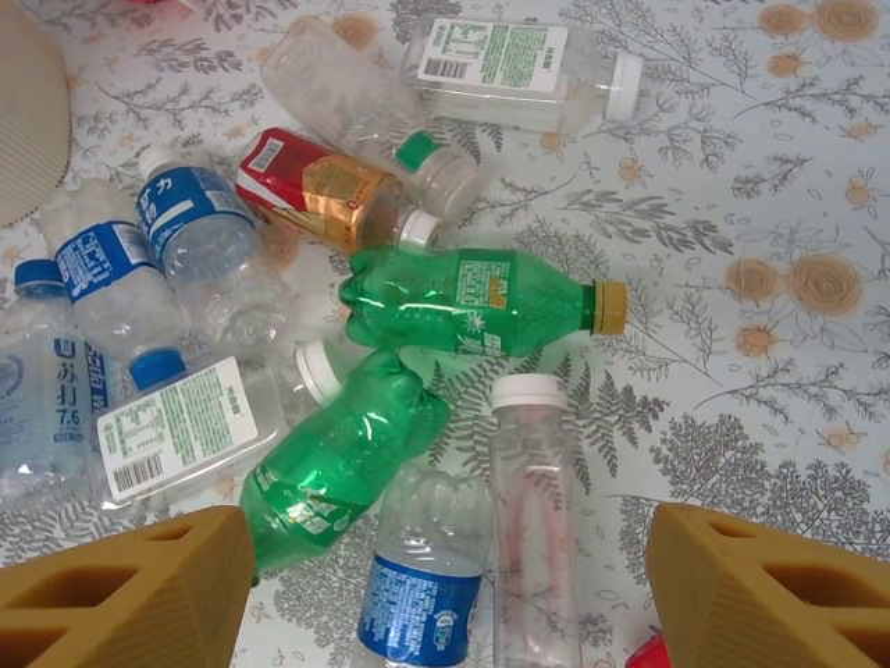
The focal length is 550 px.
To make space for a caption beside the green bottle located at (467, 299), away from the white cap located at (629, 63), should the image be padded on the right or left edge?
left
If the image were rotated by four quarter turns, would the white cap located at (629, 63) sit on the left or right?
right
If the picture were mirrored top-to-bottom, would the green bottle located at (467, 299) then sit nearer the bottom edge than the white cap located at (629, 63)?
no
